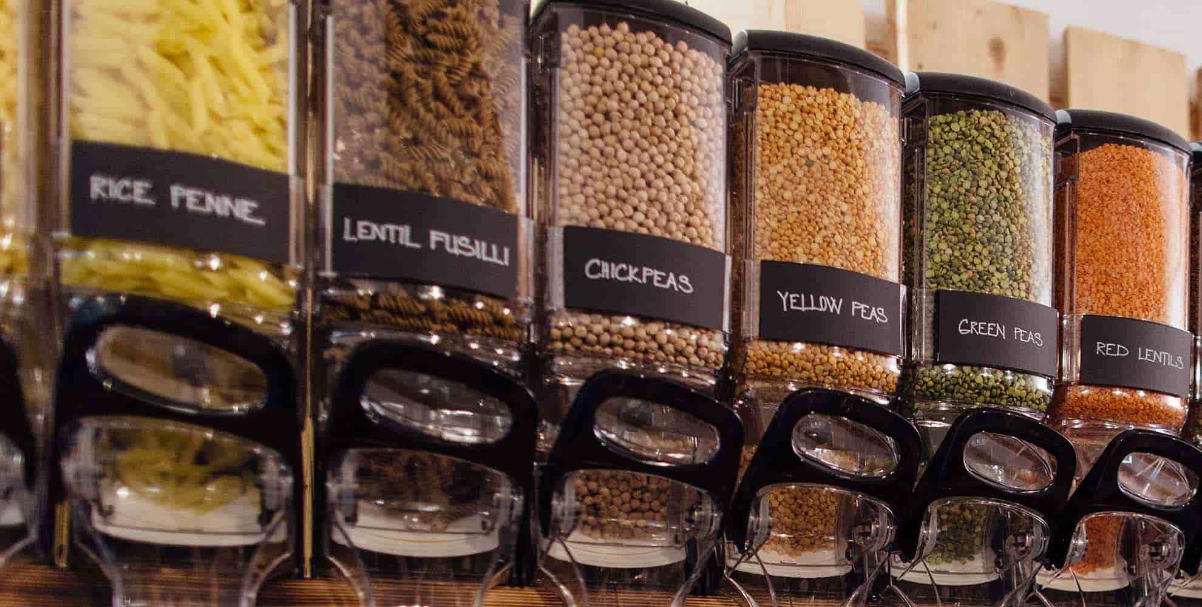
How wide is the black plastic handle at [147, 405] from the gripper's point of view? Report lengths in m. Best guess: 0.144 m.
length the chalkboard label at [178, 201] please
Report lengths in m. About 0.138 m, I think.
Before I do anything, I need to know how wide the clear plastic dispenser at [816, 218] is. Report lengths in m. I'd put it at 0.128 m.
